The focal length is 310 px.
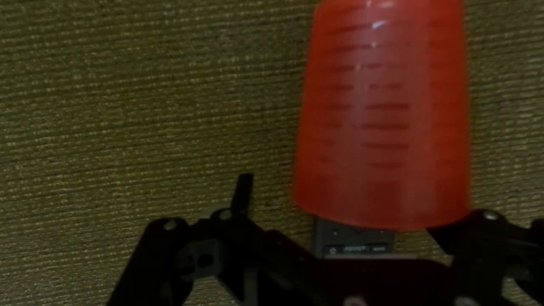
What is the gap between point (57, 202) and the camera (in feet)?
0.57

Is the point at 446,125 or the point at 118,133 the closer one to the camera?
the point at 446,125

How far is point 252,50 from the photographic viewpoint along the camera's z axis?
155 millimetres

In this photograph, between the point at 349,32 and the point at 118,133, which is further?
the point at 118,133

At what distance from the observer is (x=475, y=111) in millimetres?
165

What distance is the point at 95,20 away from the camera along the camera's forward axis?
0.491 feet

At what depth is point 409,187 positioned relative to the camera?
0.372 ft

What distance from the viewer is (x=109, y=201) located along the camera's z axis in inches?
6.93

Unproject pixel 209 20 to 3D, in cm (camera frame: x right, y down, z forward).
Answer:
(-3.2, -6.5, 15.0)

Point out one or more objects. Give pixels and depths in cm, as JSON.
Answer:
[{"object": "red translucent cup", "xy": [382, 128], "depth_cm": 11.2}, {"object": "black remote control", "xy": [356, 240], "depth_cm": 16.7}]

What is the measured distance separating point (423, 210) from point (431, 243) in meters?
0.09

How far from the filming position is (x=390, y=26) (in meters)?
0.11

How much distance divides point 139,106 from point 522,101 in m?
0.20

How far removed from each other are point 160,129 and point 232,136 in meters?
0.04

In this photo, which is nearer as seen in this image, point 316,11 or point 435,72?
point 435,72

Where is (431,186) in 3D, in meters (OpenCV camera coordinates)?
(0.058, 0.012, 0.115)

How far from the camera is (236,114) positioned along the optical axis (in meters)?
0.16

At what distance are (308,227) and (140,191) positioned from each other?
0.10 meters
